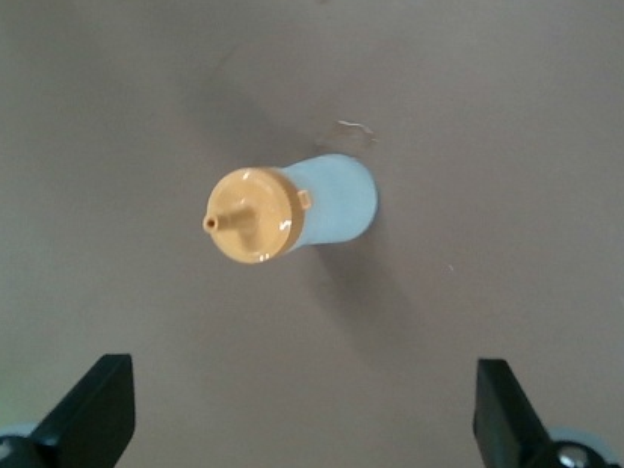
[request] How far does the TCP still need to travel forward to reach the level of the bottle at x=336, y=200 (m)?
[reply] 0.229
